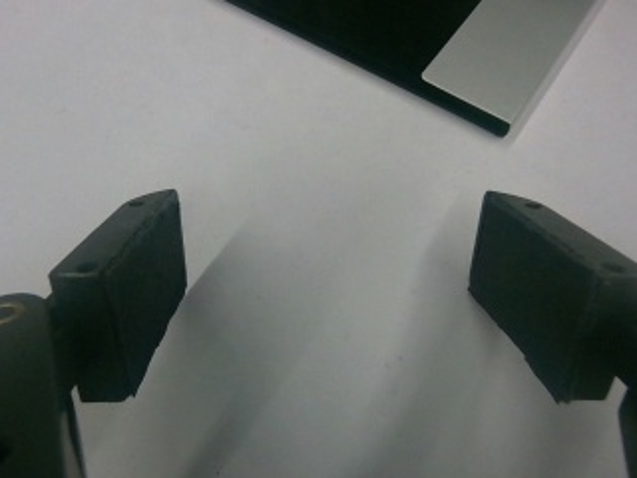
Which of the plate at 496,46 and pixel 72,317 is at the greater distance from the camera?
Between the plate at 496,46 and pixel 72,317, the greater distance from the camera belongs to the plate at 496,46.
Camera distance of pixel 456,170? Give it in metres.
The distance between the lens and pixel 456,170 is 0.121 metres.
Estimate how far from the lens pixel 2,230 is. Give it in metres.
The range from the camera to pixel 2,230 is 0.114 metres.
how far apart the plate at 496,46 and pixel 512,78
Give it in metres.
The distance of the plate at 496,46 from pixel 512,78 is about 0.014 metres.
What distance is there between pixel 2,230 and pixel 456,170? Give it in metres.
Pixel 456,170 lies at a distance from pixel 2,230 of about 0.125 metres.
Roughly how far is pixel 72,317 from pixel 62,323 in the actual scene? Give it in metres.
The distance of pixel 72,317 from pixel 62,323 is about 0.002 metres.
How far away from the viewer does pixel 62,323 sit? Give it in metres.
The estimated depth of pixel 62,323 from the camera is 0.062 metres.
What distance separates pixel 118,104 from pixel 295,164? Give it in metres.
Measured point to point, pixel 118,104 and pixel 295,164 are 0.060 metres apart.
